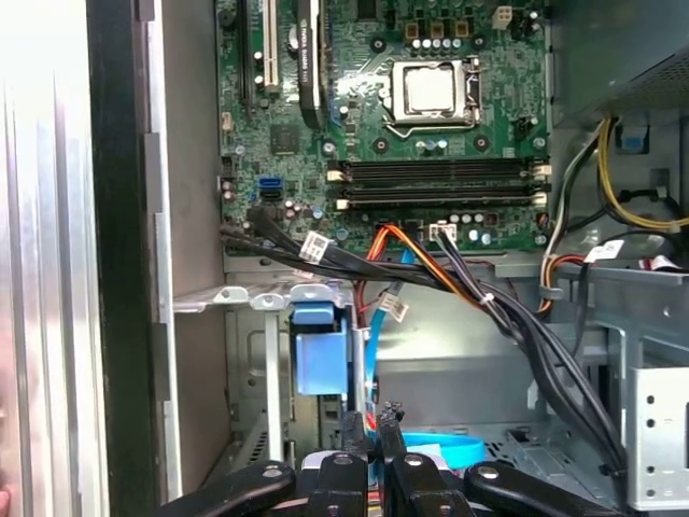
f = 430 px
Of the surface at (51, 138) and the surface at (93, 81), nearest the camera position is the surface at (93, 81).
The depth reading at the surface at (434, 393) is three hundred forty millimetres.
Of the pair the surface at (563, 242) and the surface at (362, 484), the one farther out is the surface at (563, 242).
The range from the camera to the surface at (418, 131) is three hundred fifteen millimetres.
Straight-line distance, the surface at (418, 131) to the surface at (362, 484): two hundred sixty-seven millimetres.
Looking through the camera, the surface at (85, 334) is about three hundred forty-one millimetres away.
